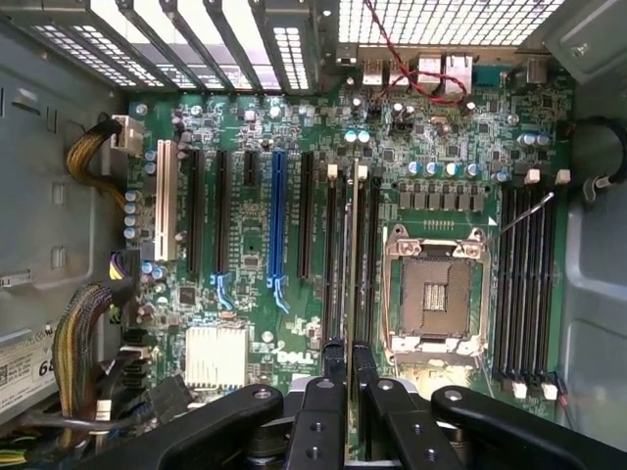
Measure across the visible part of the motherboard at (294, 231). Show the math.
Real span ≈ 31.6 cm
Edges: (126, 224), (564, 244)
Span in the image = sqrt((564 - 126)^2 + (244 - 224)^2) = 438 px
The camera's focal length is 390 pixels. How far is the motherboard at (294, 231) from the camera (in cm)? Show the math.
Depth = focal length * real span / span in the image = 390 * 31.6 / 438 = 28.1 cm
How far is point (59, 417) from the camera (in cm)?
20.9
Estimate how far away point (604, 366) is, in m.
0.230
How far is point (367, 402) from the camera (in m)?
0.108
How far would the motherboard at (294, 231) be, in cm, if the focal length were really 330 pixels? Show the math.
Depth = focal length * real span / span in the image = 330 * 31.6 / 438 = 23.8 cm
